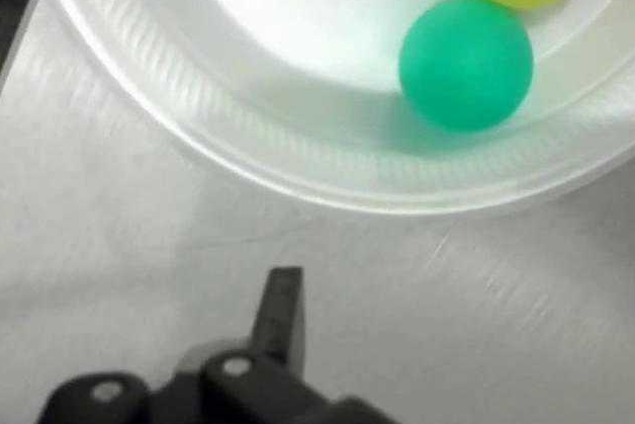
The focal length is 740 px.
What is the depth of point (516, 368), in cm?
30.5
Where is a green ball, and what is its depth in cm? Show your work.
Pixel: (468, 52)
Edges: (436, 124), (496, 4)
Size in pixels = √((496 - 436)² + (124 - 4)²) = 134 px
Actual size ≈ 3.7 cm
Depth = focal length · actual size / size in pixels = 740 · 3.7 / 134 = 20.4 cm
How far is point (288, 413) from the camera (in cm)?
10.0
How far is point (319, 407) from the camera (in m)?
0.100
